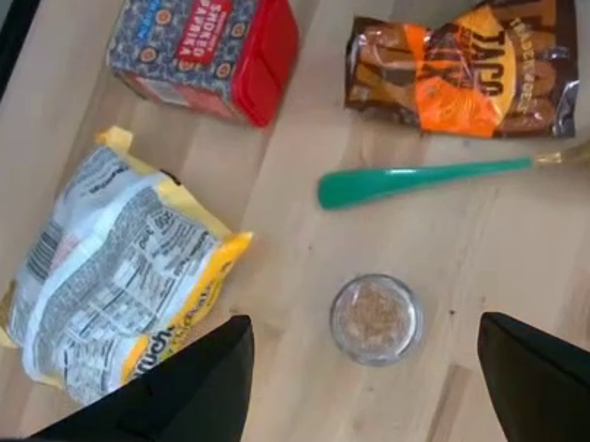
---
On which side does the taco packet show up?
left
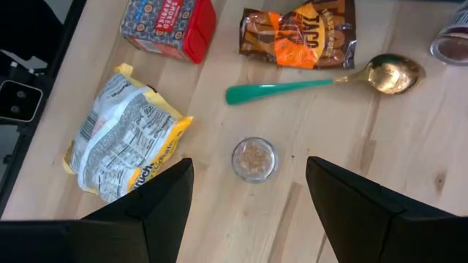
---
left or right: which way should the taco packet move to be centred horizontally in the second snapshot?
right
